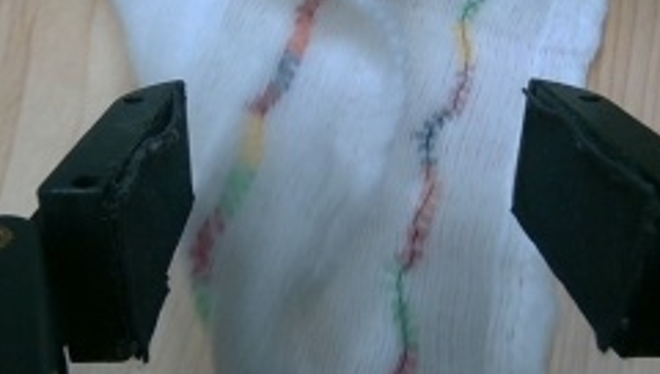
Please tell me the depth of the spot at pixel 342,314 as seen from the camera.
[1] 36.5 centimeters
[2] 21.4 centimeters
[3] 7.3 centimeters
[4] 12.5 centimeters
[4]
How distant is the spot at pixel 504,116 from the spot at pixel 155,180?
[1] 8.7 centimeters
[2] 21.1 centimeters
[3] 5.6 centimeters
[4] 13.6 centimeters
[1]
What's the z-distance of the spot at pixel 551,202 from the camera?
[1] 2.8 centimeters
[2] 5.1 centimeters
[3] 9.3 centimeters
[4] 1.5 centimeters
[3]
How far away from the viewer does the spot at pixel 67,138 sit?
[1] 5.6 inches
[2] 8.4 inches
[1]
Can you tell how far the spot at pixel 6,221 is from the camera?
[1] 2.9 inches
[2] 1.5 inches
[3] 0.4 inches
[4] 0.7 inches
[1]
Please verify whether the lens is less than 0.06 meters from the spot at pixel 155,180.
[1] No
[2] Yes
[1]
